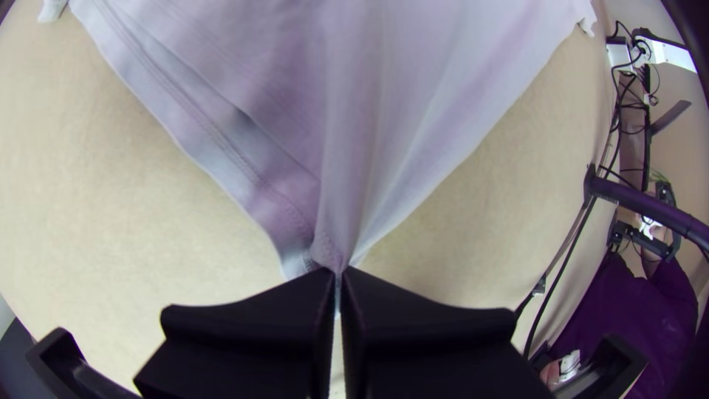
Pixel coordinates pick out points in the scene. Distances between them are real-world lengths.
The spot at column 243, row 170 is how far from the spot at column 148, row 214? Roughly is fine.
about 6 cm

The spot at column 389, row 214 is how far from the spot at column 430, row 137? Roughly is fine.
about 5 cm

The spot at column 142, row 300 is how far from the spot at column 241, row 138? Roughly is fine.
about 11 cm

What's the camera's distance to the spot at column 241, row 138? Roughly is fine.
about 10 cm

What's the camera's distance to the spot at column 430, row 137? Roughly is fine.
about 13 cm

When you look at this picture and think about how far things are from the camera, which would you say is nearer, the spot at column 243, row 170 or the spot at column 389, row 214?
the spot at column 243, row 170

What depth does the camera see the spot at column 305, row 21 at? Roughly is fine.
about 10 cm

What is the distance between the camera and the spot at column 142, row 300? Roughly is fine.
about 11 cm

